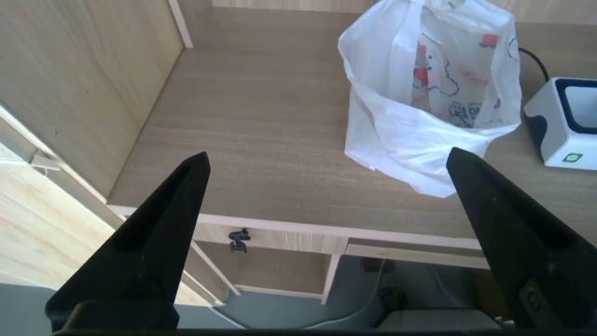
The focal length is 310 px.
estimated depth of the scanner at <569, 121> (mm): 381
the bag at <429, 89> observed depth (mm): 478
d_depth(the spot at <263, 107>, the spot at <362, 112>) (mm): 71
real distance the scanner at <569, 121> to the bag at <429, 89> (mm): 177
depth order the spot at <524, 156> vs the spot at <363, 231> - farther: spot at <524, 156>
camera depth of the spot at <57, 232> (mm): 455
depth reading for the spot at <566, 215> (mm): 377
